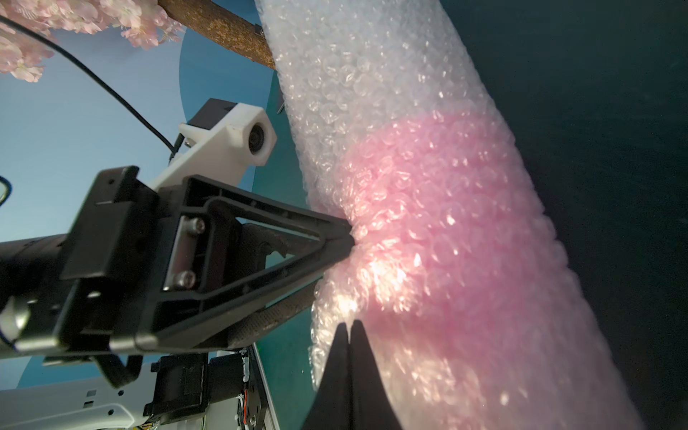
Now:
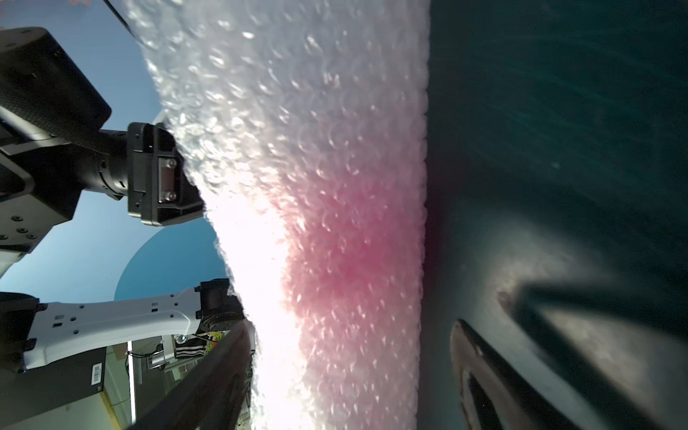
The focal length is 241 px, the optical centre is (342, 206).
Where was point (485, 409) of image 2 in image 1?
on the gripper
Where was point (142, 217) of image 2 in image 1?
moved
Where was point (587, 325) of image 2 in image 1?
out of view
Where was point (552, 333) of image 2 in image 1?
out of view
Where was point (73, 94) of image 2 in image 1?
moved
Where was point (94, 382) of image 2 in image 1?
out of view
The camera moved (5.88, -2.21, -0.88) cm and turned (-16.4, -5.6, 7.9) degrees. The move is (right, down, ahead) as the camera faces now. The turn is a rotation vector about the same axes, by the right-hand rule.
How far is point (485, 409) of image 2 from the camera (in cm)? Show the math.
In image 1: it moves with the camera, so can't triangulate
Depth by eye ≈ 8.0 cm
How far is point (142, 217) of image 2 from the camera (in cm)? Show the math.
In image 1: it moved, so can't triangulate
Depth by eye ≈ 17.0 cm
